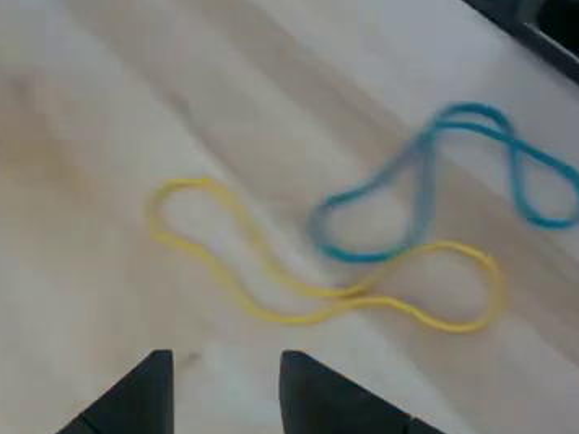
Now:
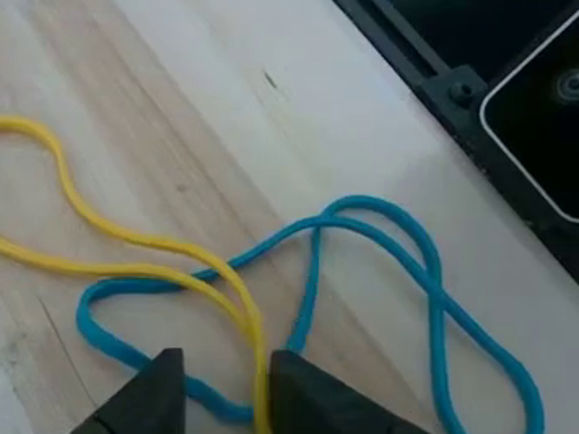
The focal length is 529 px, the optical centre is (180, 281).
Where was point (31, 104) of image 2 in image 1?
[271, 131]
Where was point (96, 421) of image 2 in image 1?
on the gripper
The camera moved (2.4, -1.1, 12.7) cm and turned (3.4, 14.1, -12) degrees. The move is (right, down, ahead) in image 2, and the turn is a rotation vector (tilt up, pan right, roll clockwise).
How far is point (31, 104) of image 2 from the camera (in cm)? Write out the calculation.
In image 1: (271, 131)
Lens distortion: small
Without the rotation = (271, 131) rotated by (-3.4, -14.1, 12) degrees = (165, 175)
Parallax in x = 165 − 31 = 134 px
Pixels from centre = 165 − 180 = -15 px
Depth = (focal length × move right − pixels from centre × move ahead) / parallax = (529 × 2.4 − (-15) × 12.7) / 134 = (1269.6 − (-190.5)) / 134 = 1460.1 / 134 = 10.9 cm
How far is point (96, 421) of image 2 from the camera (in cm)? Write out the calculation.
In image 1: it moves with the camera, so can't triangulate
Depth by eye ≈ 7.3 cm
